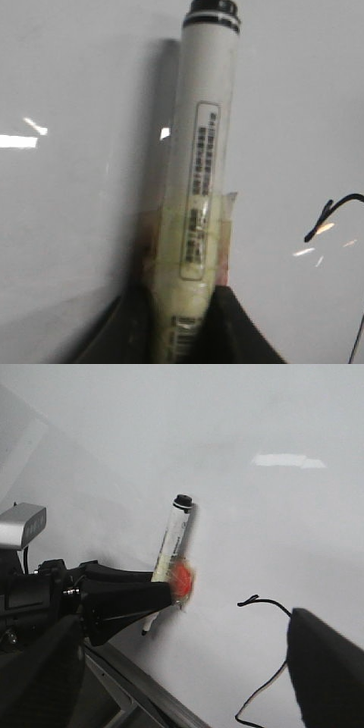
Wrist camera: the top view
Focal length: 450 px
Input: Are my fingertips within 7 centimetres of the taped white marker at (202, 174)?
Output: yes
